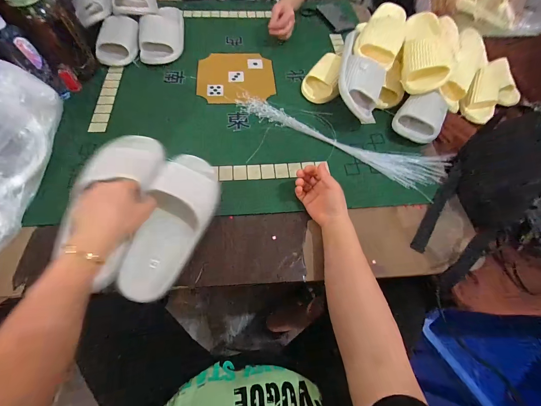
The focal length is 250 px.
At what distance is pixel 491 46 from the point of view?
0.96m

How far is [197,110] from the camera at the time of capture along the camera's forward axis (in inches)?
25.17

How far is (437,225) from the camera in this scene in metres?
0.50

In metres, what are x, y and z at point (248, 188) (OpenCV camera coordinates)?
(-0.047, -0.029, 0.518)

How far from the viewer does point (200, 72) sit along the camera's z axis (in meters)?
0.71

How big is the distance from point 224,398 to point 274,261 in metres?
0.22

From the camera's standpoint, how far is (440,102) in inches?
23.49

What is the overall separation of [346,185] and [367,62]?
287mm

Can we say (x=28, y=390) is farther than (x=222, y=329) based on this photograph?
No

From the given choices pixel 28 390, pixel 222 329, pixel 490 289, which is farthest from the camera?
pixel 222 329

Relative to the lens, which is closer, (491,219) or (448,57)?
(491,219)

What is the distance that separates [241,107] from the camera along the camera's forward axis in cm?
64.0

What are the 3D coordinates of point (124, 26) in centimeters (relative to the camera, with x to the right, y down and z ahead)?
(-40.9, -49.2, 68.9)

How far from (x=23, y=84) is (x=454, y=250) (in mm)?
906

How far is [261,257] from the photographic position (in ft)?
1.52

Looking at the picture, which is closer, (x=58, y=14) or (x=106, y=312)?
(x=106, y=312)

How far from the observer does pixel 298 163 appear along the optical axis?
22.18 inches

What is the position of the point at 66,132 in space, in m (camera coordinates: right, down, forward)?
(-0.473, -0.162, 0.569)

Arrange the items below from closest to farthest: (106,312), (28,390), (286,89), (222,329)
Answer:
(28,390) → (106,312) → (286,89) → (222,329)

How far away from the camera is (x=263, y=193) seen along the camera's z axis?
516mm

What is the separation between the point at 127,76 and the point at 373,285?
0.79 meters

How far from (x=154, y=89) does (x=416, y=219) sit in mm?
712

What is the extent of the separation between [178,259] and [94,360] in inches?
9.97
